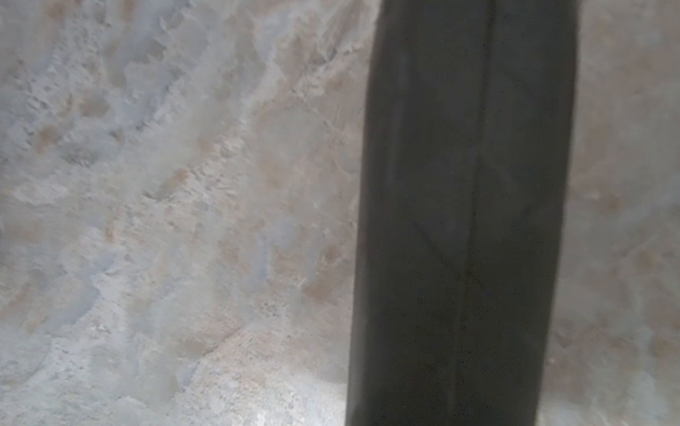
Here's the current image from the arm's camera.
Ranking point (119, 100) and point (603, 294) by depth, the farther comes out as point (119, 100).
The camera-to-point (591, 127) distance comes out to 9.9 centimeters.
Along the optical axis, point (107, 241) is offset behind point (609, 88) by 4.4 centimeters.
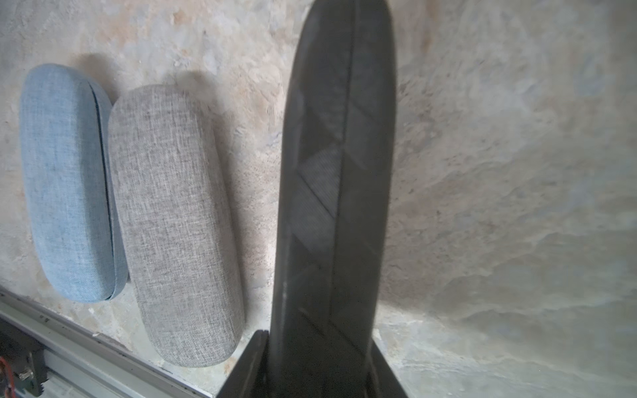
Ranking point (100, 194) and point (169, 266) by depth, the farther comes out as point (100, 194).
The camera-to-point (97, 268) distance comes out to 16.3 centimeters.
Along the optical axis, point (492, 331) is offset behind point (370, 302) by 4.3 centimeters.
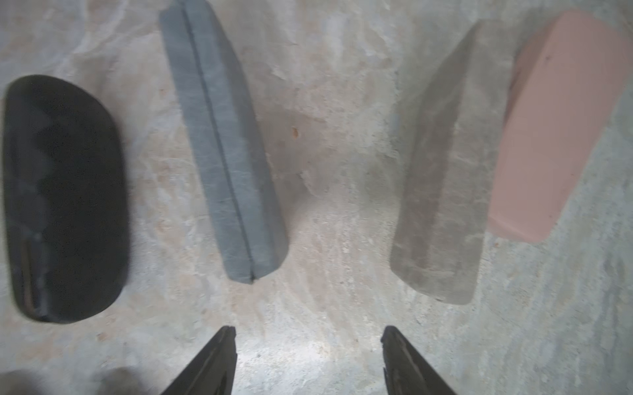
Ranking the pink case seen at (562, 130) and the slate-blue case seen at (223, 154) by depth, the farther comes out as the pink case.
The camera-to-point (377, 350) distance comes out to 19.5 centimeters.
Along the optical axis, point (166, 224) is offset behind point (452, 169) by 6.9 centimeters.
